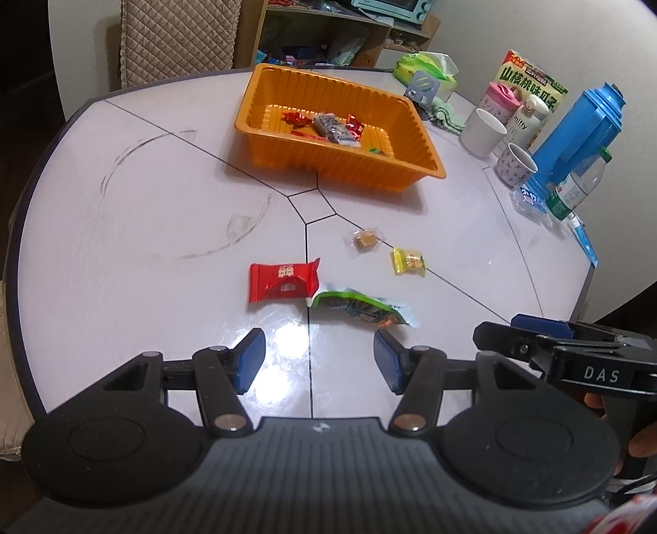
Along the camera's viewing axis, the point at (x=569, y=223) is 58.8 centimetres out.
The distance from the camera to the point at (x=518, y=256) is 44.6 centimetres.
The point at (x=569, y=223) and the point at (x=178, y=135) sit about 86.6 centimetres from each other.
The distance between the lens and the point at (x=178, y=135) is 37.3 centimetres.
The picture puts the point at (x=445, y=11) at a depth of 100.7 centimetres.
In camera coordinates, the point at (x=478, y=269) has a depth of 39.7 centimetres.
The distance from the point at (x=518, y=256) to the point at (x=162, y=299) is 52.3 centimetres.
